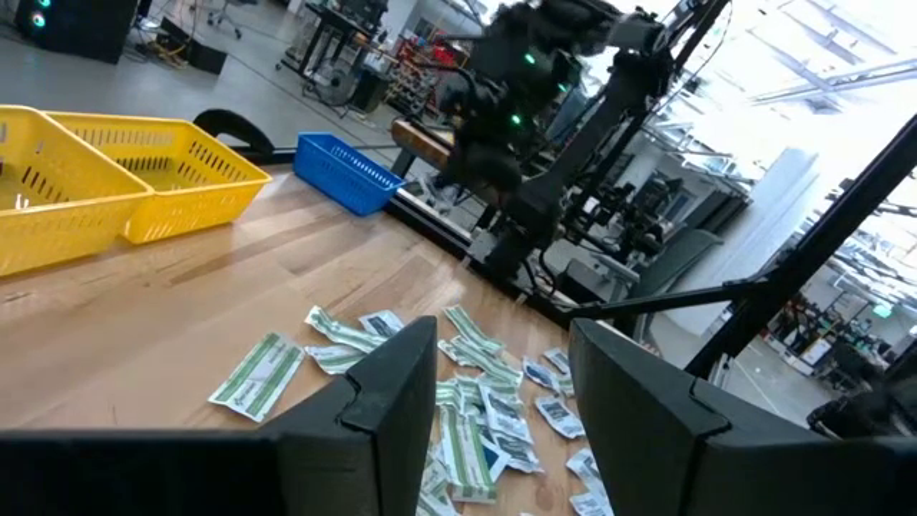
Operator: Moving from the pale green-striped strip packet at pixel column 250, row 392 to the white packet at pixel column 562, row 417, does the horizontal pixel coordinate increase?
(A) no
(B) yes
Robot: B
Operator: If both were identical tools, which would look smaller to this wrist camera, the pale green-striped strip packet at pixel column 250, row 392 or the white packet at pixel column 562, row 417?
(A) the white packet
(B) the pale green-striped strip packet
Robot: A
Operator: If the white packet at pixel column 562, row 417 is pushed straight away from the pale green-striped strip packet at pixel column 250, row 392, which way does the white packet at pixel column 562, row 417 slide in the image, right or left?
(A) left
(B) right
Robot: B
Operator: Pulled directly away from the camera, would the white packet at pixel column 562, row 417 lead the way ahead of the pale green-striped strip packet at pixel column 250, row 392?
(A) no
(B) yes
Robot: B
